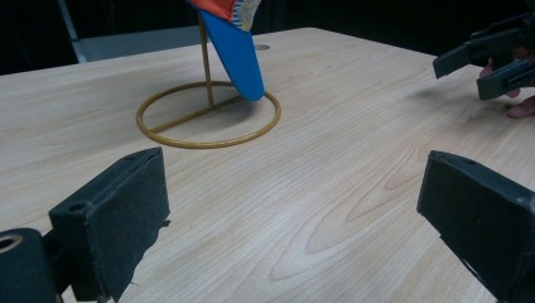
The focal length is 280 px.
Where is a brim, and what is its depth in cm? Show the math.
Position in the image: (231, 39)
Endpoints: (221, 18), (260, 96)
Span in pixels = √((260 - 221)² + (96 - 18)²) = 87 px
Physical span ≈ 8.0 cm
Depth = focal length × physical span / span in pixels = 280 × 8.0 / 87 = 25.7 cm
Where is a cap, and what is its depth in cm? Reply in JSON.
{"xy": [227, 15], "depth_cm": 23.1}
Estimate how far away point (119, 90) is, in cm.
36.0
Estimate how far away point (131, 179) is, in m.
0.07
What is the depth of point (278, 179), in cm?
21.9
